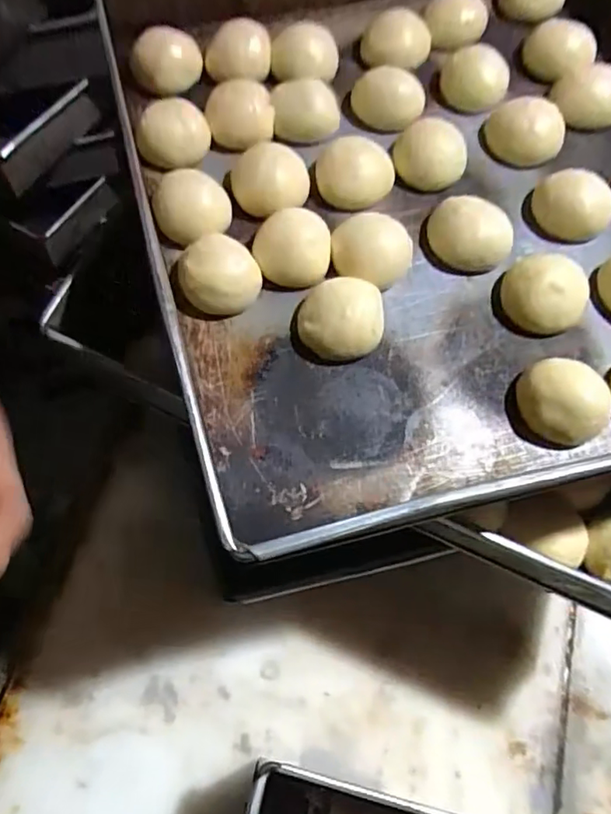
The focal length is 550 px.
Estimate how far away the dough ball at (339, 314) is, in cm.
31.5
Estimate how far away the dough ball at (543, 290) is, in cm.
32.8
